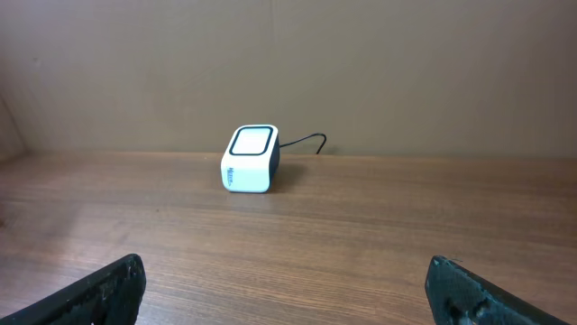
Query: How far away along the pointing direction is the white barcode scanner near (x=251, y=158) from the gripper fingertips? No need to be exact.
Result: Roughly 39 centimetres.
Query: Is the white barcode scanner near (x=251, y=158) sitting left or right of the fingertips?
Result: Left.
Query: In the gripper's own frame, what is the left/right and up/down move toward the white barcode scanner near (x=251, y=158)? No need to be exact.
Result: Left by 6 centimetres; down by 14 centimetres.
